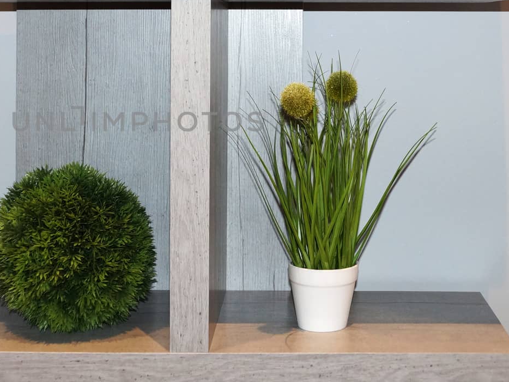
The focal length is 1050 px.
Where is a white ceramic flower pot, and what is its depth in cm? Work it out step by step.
Location: (322, 297)
Edge pixels: (313, 331), (330, 270)
Size in the image = sqrt((330 - 313)^2 + (331 - 270)^2) = 63 px
Real size: about 8.7 cm
Distance = focal length * real size / size in the image = 1050 * 8.7 / 63 = 145.0 cm
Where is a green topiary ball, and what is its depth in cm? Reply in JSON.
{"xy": [71, 249], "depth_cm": 139.7}
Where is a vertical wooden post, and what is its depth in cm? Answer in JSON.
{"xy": [198, 169], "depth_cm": 136.5}
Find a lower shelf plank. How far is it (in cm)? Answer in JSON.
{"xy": [230, 361], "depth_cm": 137.5}
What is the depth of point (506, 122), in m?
1.637
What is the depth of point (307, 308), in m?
1.454
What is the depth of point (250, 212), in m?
1.643
